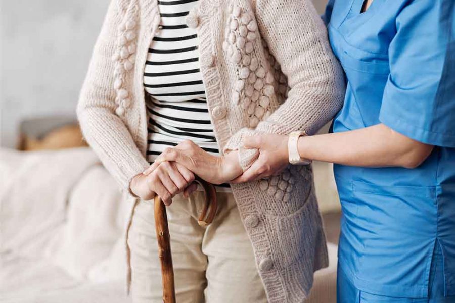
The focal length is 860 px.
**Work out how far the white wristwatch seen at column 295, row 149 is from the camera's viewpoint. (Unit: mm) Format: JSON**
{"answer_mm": 1568}

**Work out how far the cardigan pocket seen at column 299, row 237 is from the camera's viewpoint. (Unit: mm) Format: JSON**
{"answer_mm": 1703}

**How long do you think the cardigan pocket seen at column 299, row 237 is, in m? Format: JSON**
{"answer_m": 0.156}

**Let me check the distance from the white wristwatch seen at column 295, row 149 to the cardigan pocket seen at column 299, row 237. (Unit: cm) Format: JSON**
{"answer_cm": 22.1}

